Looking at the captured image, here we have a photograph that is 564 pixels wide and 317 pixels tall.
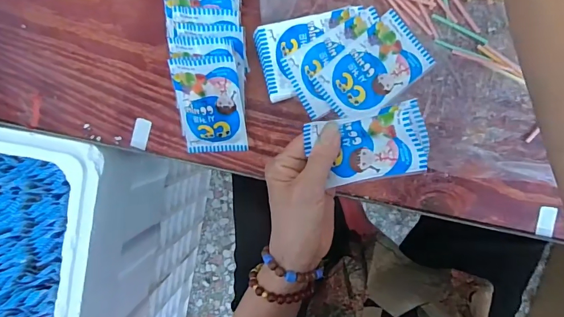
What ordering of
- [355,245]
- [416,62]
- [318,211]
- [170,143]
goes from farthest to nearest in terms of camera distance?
[355,245] → [170,143] → [416,62] → [318,211]

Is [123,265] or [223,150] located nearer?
[223,150]

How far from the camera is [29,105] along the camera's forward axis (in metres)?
0.437

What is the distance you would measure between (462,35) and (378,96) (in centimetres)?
10.9

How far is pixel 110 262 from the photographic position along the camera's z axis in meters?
0.491

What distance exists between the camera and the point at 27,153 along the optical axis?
0.419m

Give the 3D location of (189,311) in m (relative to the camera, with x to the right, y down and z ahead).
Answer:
(-0.257, 0.428, 1.103)

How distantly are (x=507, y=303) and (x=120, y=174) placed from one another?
540 mm

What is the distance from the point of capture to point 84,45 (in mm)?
424

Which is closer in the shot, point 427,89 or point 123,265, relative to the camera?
point 427,89

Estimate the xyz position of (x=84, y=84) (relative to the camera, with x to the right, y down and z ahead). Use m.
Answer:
(-0.217, -0.082, 0.433)

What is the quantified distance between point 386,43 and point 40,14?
1.198ft

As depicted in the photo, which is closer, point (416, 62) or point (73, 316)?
point (416, 62)

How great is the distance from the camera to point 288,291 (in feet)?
1.125

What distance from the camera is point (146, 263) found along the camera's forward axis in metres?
0.622

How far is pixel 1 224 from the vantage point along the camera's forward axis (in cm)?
56.0

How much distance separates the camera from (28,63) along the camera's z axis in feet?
1.424

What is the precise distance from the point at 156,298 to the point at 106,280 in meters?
0.355

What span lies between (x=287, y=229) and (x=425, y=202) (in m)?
0.171

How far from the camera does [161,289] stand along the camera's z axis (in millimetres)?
829

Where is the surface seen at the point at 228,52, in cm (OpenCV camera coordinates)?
(-5.1, -10.1, 37.7)

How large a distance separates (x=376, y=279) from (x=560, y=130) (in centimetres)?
28.0

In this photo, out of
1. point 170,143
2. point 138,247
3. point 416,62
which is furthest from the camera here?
point 138,247
